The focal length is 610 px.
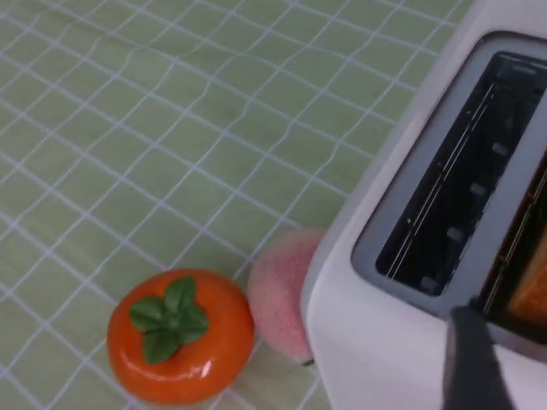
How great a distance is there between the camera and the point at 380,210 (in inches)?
10.47

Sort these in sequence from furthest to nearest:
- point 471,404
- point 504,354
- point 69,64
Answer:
1. point 69,64
2. point 504,354
3. point 471,404

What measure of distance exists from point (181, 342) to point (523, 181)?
8.73 inches

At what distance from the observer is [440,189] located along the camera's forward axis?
27.9cm

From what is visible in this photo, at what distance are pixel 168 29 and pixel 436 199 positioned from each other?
1.468 ft

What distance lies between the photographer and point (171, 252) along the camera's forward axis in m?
0.486

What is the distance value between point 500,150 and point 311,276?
0.118 m

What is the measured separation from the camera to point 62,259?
510 mm

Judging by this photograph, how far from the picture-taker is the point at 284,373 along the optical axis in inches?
15.94

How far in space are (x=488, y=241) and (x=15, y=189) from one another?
45.3cm

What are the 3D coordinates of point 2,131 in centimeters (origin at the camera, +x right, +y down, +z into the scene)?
(-25.8, -7.0, 61.7)

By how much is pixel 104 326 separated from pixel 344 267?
0.270 meters

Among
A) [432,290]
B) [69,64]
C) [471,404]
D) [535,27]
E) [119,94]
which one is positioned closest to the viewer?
[471,404]

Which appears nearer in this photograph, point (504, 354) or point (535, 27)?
point (504, 354)

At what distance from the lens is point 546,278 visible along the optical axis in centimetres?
19.1

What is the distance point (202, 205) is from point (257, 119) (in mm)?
96

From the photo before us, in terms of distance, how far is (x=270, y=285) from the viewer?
1.202 ft

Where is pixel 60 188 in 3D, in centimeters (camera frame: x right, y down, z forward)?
(-18.5, -1.4, 55.5)

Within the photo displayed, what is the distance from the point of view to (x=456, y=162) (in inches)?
11.29

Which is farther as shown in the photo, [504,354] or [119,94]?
[119,94]

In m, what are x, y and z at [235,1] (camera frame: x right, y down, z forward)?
(-0.039, -0.212, 0.644)

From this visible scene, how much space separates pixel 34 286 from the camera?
0.502m
